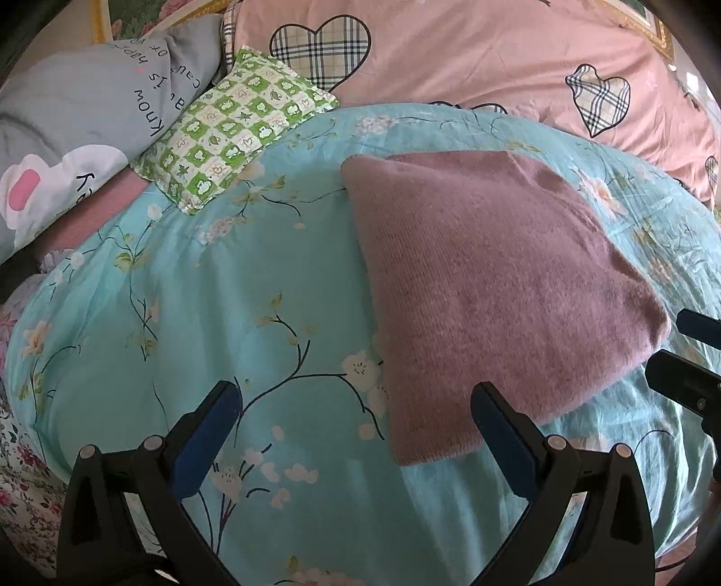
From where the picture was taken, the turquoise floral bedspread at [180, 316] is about 21.1 centimeters away.
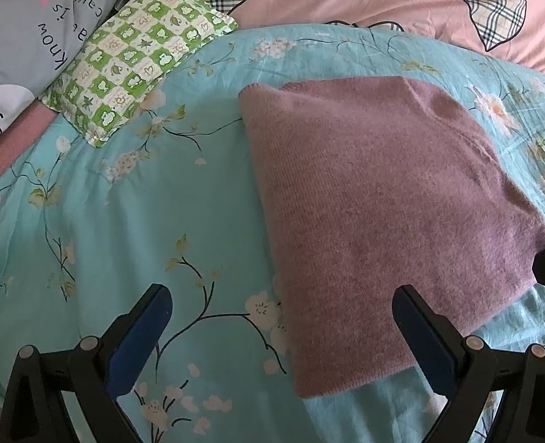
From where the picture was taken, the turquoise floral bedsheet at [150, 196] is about 25.2 centimeters away.
